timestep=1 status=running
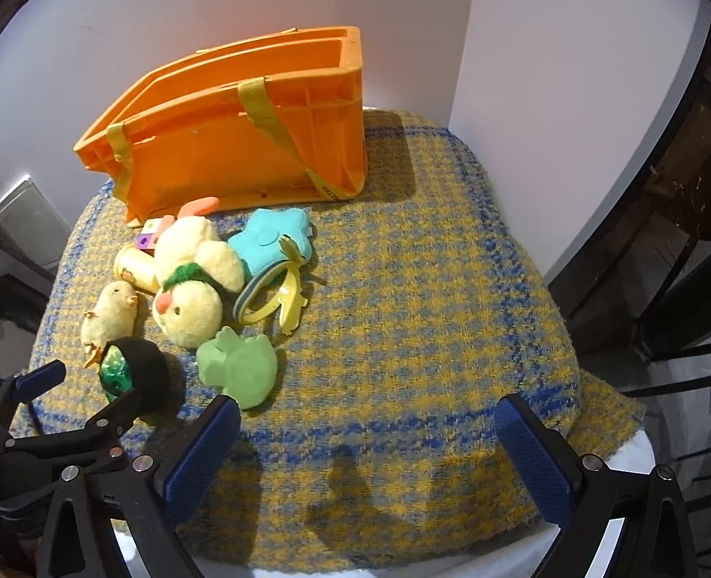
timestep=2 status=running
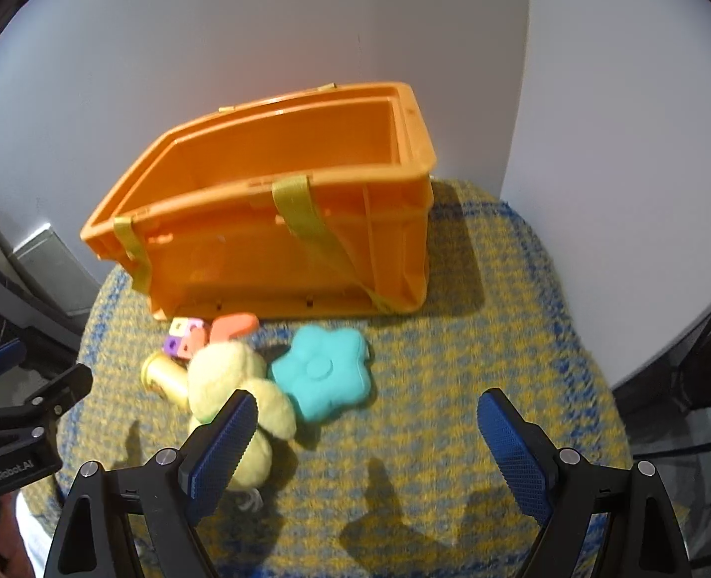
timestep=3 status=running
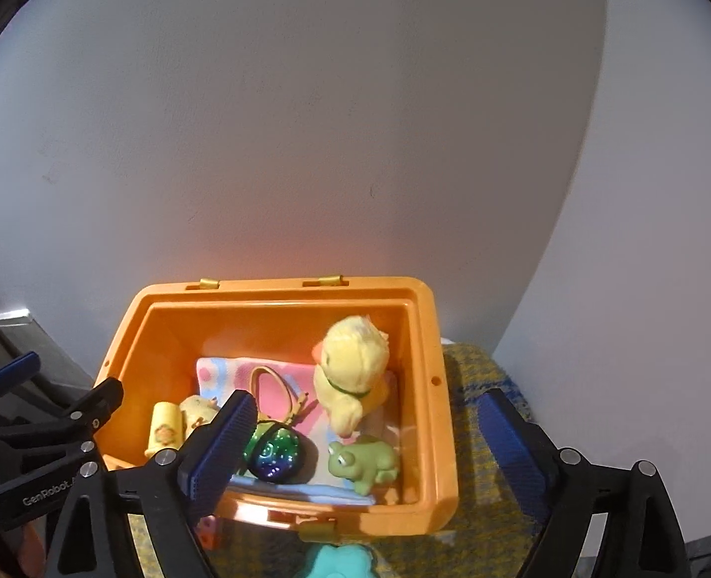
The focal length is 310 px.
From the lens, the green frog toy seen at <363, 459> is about 0.219 meters away.
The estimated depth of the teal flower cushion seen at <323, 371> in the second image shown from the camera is 0.222 meters.
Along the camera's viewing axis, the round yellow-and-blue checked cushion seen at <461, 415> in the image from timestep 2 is 0.203 meters out.
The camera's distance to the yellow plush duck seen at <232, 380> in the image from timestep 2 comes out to 0.192 meters.
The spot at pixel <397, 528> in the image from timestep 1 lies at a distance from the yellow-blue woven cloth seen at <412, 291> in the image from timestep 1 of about 0.162 meters.
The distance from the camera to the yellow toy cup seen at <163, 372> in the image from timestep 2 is 0.219 meters.
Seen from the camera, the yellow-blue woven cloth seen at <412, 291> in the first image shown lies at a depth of 0.223 meters.
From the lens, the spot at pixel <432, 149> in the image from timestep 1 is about 0.315 meters away.
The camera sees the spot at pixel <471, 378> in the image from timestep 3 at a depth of 0.332 meters.
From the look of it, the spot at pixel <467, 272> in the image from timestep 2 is 0.283 meters from the camera.
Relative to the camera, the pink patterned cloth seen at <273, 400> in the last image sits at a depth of 0.290 meters.
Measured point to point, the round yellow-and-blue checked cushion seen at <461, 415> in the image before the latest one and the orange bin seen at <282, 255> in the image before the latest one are 0.179 meters apart.
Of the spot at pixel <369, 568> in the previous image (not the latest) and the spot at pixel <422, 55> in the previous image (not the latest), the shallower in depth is the spot at pixel <369, 568> in the previous image (not the latest).
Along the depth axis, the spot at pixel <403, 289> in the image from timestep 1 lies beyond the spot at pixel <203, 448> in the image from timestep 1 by 0.149 meters.
